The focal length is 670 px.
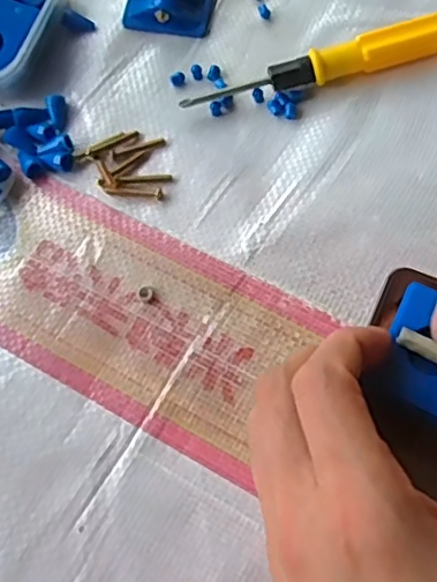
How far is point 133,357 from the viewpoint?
0.961 ft

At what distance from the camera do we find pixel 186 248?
11.92 inches

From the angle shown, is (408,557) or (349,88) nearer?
(408,557)

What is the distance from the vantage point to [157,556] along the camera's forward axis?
267mm

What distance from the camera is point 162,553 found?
0.267 m

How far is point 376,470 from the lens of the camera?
201 mm

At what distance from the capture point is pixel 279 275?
0.963ft

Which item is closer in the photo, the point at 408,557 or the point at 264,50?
the point at 408,557

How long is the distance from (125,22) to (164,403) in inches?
7.77

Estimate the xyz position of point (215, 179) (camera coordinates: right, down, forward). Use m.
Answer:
(-0.002, -0.053, 0.315)

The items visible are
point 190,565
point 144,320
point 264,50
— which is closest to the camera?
point 190,565

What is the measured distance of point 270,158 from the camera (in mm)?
313

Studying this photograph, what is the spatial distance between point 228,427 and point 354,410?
0.079 meters

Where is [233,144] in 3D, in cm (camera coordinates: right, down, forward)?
(0.7, -7.1, 31.9)

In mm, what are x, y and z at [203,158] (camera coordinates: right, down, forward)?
(-7, -64, 319)

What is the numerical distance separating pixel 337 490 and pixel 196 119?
19.3 cm

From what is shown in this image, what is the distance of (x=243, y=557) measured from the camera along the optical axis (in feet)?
0.867

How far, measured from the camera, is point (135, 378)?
11.43 inches

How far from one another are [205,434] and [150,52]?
0.191 metres

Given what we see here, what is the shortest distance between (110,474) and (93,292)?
0.242ft

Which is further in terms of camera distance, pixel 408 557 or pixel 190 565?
pixel 190 565

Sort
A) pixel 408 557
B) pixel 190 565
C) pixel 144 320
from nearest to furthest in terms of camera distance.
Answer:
pixel 408 557 → pixel 190 565 → pixel 144 320

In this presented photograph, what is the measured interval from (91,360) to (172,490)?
62mm
